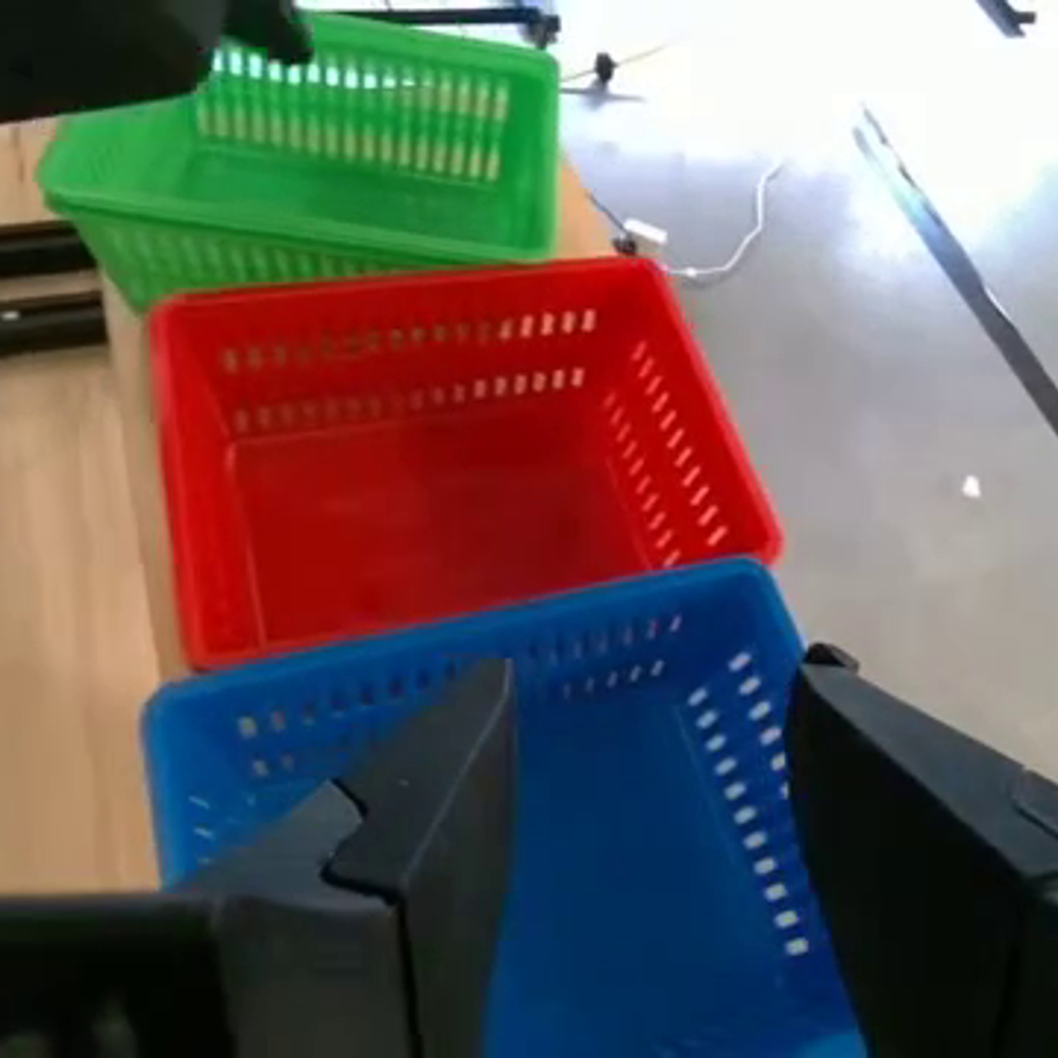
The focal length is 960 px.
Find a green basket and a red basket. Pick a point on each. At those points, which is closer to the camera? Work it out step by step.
Green basket: at (357, 163), depth ≈ 43.8 cm
Red basket: at (448, 436), depth ≈ 34.1 cm
Comparison: 34.1 < 43.8
Closer to the camera: red basket
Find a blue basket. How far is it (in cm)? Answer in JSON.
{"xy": [662, 950], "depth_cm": 25.5}
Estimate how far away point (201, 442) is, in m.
0.275
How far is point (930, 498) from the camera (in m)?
1.736
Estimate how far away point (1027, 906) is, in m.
0.060
